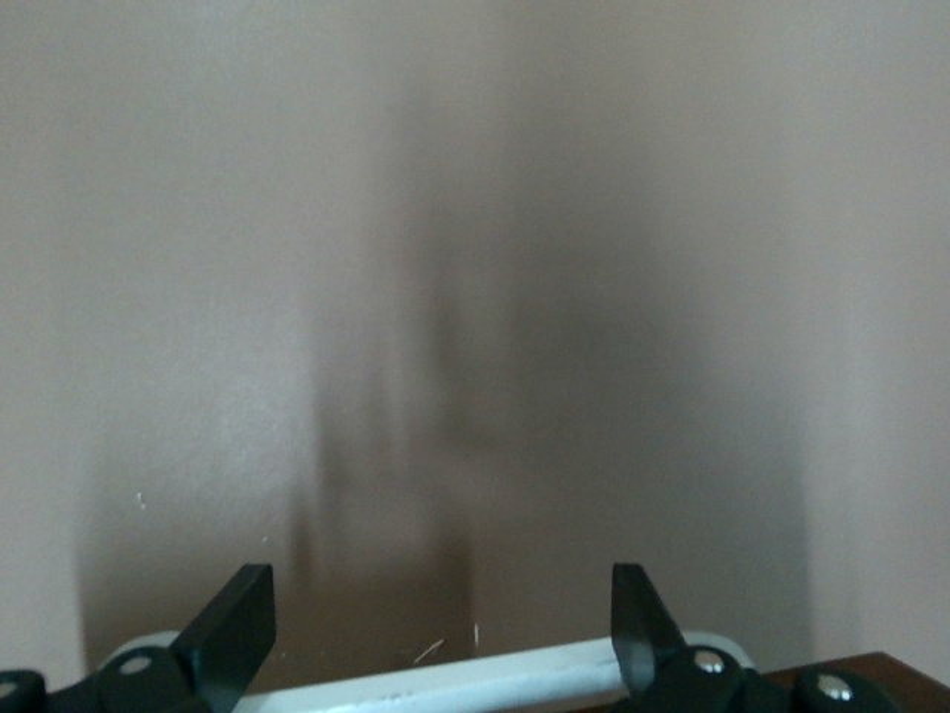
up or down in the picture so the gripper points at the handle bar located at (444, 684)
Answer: down
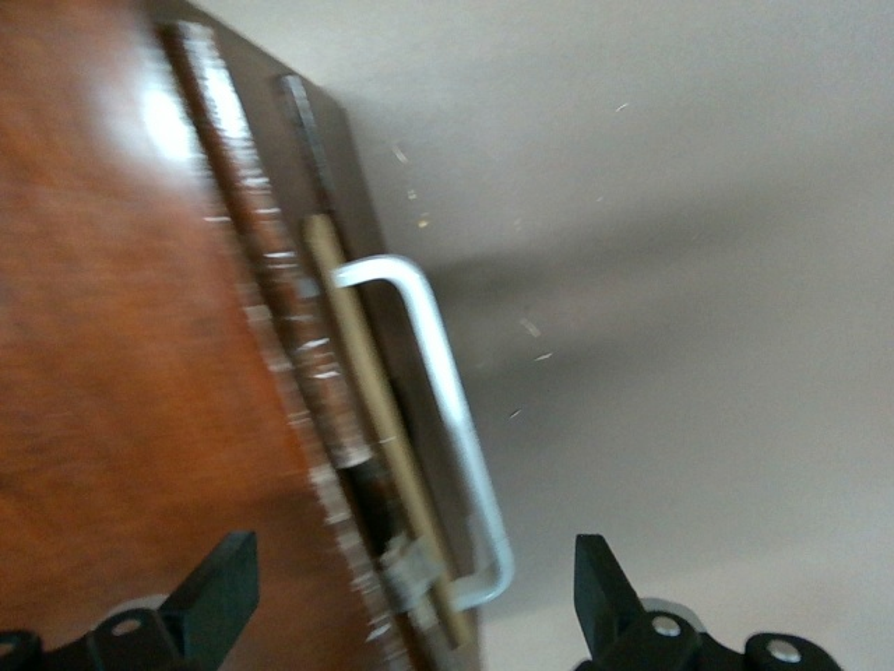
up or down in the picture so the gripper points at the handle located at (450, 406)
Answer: up
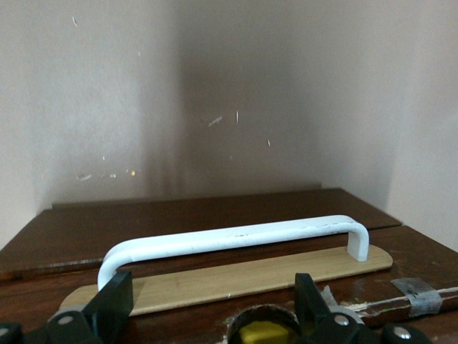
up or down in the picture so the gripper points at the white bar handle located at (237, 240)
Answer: up
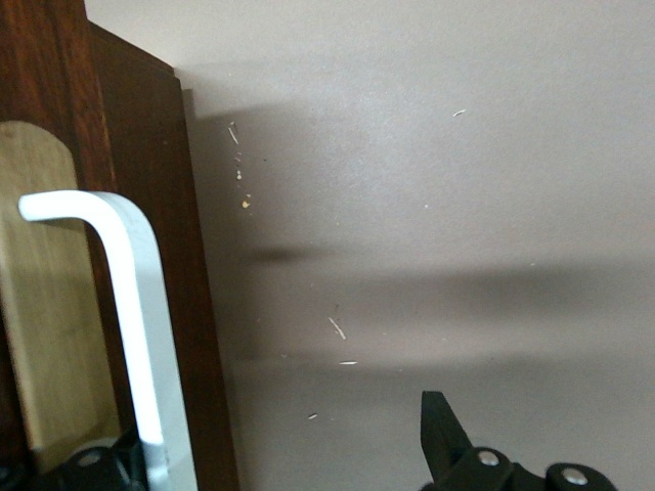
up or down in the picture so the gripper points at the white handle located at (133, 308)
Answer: up
